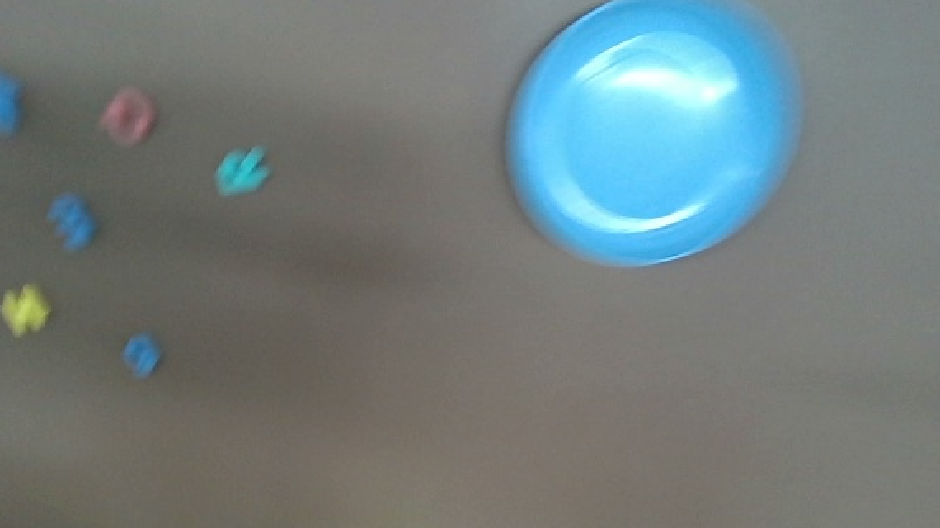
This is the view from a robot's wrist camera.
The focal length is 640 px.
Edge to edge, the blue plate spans 21.9 centimetres.
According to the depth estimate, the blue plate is 48.2 centimetres from the camera.
